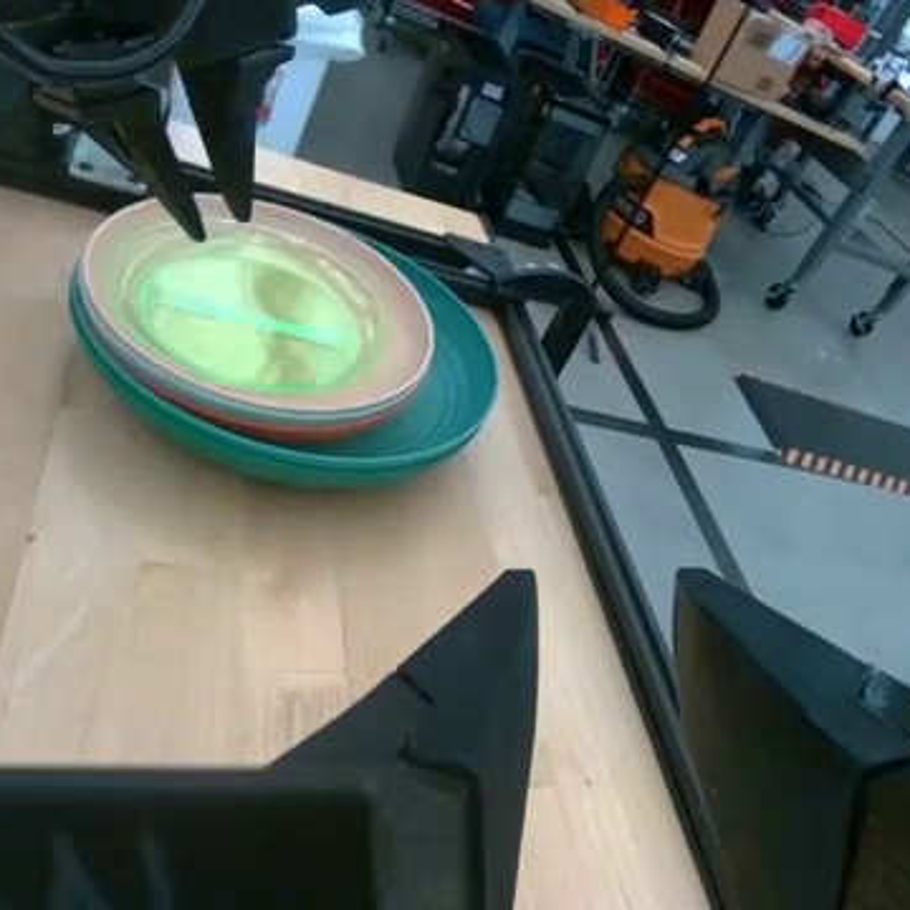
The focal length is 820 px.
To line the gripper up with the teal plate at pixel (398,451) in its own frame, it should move 8.1 cm left and 10.3 cm down.
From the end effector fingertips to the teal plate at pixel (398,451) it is 36.6 cm.
